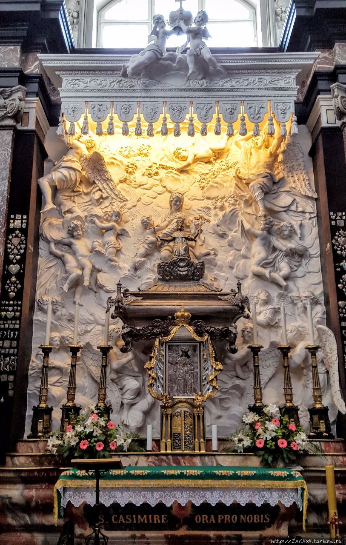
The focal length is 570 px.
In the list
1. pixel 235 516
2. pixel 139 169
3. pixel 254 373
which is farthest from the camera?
pixel 139 169

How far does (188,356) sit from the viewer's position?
6098 millimetres

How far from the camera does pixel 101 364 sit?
6621 millimetres

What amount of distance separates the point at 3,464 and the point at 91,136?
4221 mm

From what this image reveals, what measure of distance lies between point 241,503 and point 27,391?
9.30 ft

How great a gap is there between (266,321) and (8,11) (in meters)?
5.01

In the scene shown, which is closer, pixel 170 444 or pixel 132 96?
pixel 170 444

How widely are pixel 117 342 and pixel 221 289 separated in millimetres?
1392

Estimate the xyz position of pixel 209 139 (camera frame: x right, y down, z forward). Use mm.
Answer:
(487, -1797, 7637)

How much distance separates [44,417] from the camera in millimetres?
5992

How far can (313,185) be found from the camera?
7.30 metres

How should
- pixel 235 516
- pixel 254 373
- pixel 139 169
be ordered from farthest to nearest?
pixel 139 169 → pixel 254 373 → pixel 235 516

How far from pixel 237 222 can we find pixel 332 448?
9.85 ft

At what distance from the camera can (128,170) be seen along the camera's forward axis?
7.55 metres

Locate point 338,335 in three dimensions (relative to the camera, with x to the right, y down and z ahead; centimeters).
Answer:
(183, 70, 626)

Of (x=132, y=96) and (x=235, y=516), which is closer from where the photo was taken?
(x=235, y=516)

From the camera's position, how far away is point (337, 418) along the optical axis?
624 centimetres

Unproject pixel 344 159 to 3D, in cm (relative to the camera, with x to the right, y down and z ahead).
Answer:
(207, -136, 683)

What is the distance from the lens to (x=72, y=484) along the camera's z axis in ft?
15.7

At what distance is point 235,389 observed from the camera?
259 inches

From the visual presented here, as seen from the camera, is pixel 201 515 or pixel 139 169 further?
pixel 139 169

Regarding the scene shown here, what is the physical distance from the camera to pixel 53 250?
7.07 metres

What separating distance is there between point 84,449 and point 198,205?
3.55 m
